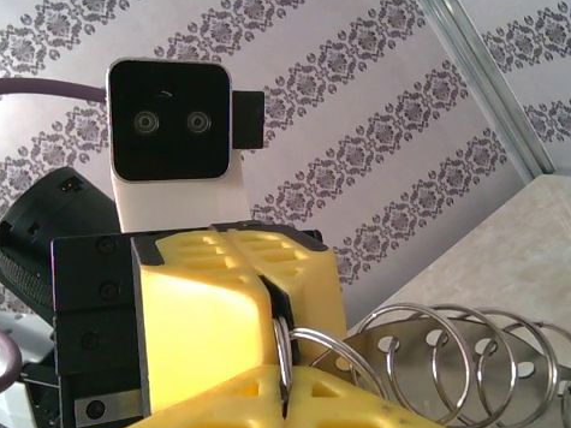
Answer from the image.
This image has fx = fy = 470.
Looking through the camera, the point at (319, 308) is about 10.5 centimeters away.
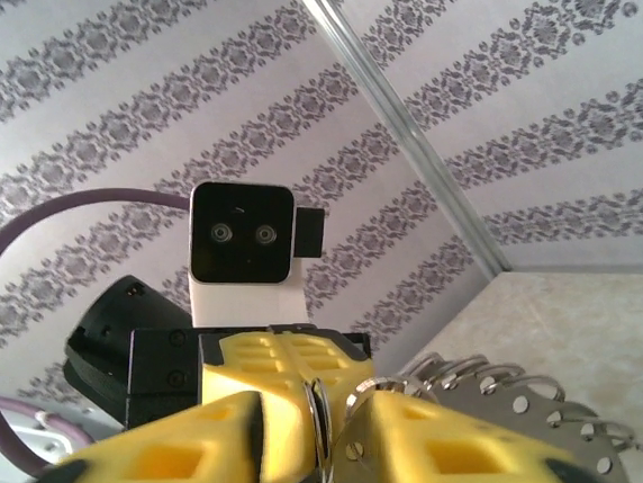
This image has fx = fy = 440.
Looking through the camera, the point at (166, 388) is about 16.4 centimeters away.
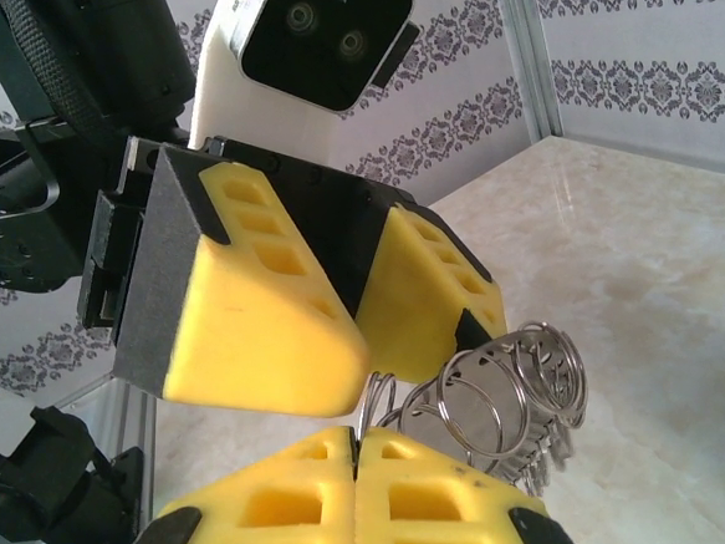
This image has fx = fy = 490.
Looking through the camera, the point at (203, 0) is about 59.9 centimeters away.
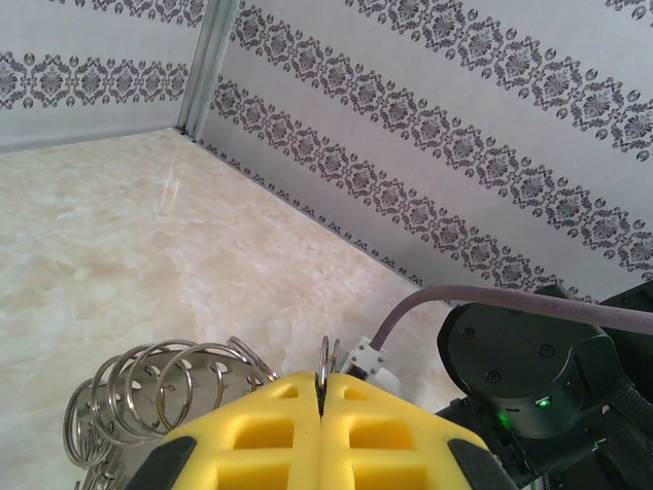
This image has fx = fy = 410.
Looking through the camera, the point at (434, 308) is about 61.8 centimeters away.
